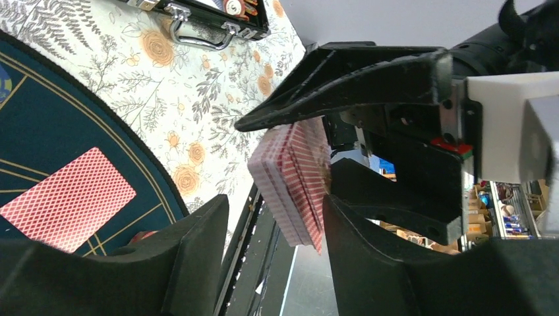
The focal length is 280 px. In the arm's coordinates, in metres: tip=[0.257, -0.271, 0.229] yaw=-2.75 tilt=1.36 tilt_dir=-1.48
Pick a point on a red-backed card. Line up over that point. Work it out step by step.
Red-backed card: pixel (60, 210)
Where the gripper would land: (276, 196)
Gap right in the image ≈ -0.032 m
Gap up in the image ≈ 0.006 m (measured parallel to the ground, though from here the point appears below the landing spot)
Image right, in the arm's axes = (cos(yaw), sin(yaw)) = (cos(-2.75), sin(-2.75)) = (-0.924, -0.382)
Image up, in the arm's axes = (-sin(yaw), cos(yaw)) = (0.382, -0.924)
Move = gap right × image right + gap up × image up = -0.032 × (-0.924, -0.382) + 0.006 × (0.382, -0.924) = (0.032, 0.007) m
Target = tip + move = (0.257, -0.271) + (0.032, 0.007) = (0.289, -0.264) m
Length of the move = √(0.032² + 0.007²) = 0.033 m
Lined up to begin with (within 0.02 m)? 0.033 ≥ 0.02, so no
